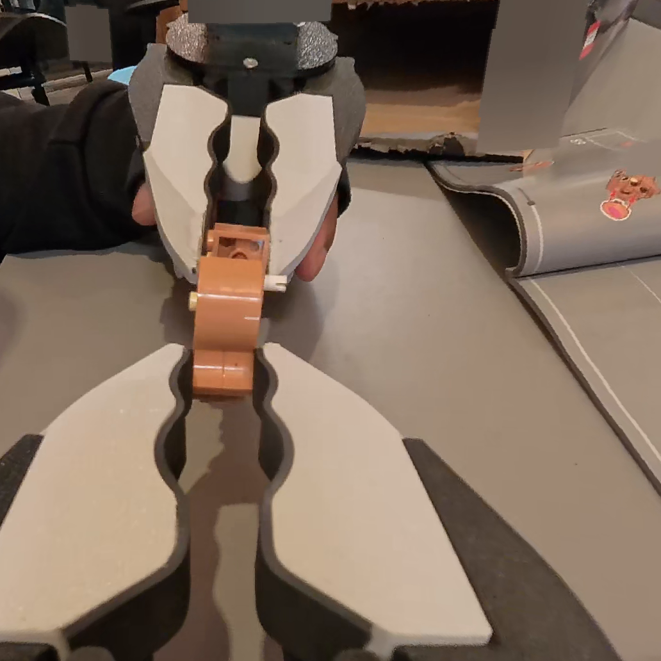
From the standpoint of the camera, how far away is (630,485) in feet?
0.66

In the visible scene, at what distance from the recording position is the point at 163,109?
0.20 metres

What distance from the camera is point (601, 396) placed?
23.0 cm

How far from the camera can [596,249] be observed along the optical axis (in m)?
0.28

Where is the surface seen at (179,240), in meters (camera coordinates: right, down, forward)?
(-0.052, -0.029, 0.167)

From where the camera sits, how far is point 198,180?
0.18 meters

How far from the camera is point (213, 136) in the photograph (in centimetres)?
19.5

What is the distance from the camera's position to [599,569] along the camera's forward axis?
0.18 m

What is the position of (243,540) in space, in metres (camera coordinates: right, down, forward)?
(-0.034, 0.078, 0.181)

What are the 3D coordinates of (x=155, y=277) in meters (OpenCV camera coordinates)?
(-0.114, -0.034, 0.317)

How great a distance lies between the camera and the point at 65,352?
0.867 ft

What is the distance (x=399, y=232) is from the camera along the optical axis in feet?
1.11
